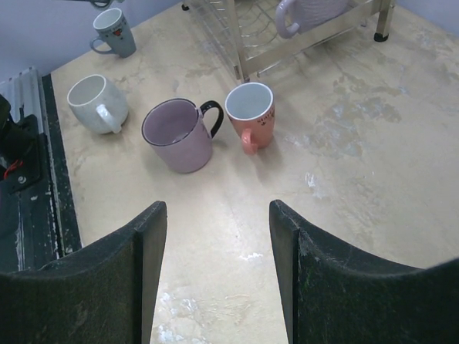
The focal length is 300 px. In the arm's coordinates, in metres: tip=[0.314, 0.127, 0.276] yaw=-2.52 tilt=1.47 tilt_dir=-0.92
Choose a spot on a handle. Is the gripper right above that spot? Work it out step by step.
Handle: at (210, 104)
Spot straight below the gripper: (276, 300)
Offset right in the image ≈ -0.062 m
Offset up in the image ≈ 0.264 m
Image right, in the arm's axes = (cos(yaw), sin(yaw)) = (cos(-2.52), sin(-2.52)) = (-0.813, -0.582)
Image up, in the arm's axes = (-sin(yaw), cos(yaw)) = (0.582, -0.813)
Move = offset right · image right + offset up · image up = -0.062 · (-0.813, -0.582) + 0.264 · (0.582, -0.813) = (0.204, -0.179) m
New position = tip + move = (0.314, 0.127) + (0.204, -0.179) = (0.518, -0.052) m
Distance to move = √(0.204² + (-0.179)²) = 0.271 m
Lined up (within 0.02 m)? 0.271 ≥ 0.02, so no
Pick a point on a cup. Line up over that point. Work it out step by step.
Cup: at (249, 103)
Spot straight below the gripper: (276, 300)
Offset right in the image ≈ -0.005 m
Offset up in the image ≈ 0.262 m
Image right, in the arm's axes = (cos(yaw), sin(yaw)) = (cos(-2.52), sin(-2.52)) = (-0.813, -0.582)
Image up, in the arm's axes = (-sin(yaw), cos(yaw)) = (0.582, -0.813)
Move = offset right · image right + offset up · image up = -0.005 · (-0.813, -0.582) + 0.262 · (0.582, -0.813) = (0.157, -0.210) m
New position = tip + move = (0.314, 0.127) + (0.157, -0.210) = (0.471, -0.083) m
Distance to move = √(0.157² + (-0.210)²) = 0.262 m
Lined up before moving (within 0.02 m)? 0.262 ≥ 0.02, so no
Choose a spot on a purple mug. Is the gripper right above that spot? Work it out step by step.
Purple mug: at (173, 129)
Spot straight below the gripper: (276, 300)
Offset right in the image ≈ -0.135 m
Offset up in the image ≈ 0.262 m
Image right, in the arm's axes = (cos(yaw), sin(yaw)) = (cos(-2.52), sin(-2.52)) = (-0.813, -0.582)
Image up, in the arm's axes = (-sin(yaw), cos(yaw)) = (0.582, -0.813)
Move = offset right · image right + offset up · image up = -0.135 · (-0.813, -0.582) + 0.262 · (0.582, -0.813) = (0.262, -0.134) m
New position = tip + move = (0.314, 0.127) + (0.262, -0.134) = (0.576, -0.007) m
Distance to move = √(0.262² + (-0.134)²) = 0.294 m
Lined up (within 0.02 m)? 0.294 ≥ 0.02, so no
